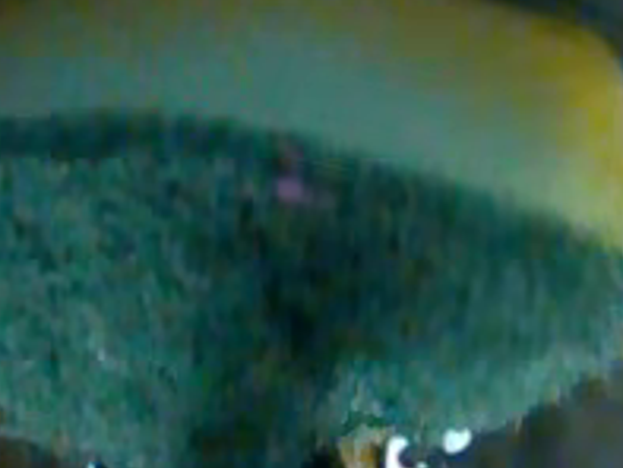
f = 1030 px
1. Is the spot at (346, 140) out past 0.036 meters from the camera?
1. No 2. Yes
2
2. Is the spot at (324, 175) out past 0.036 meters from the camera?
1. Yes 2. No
1
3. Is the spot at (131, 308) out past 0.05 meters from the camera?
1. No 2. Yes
2
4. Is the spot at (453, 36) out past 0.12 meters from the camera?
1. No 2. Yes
1
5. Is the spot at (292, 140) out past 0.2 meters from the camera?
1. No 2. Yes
1
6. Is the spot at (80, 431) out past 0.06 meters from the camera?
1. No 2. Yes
2
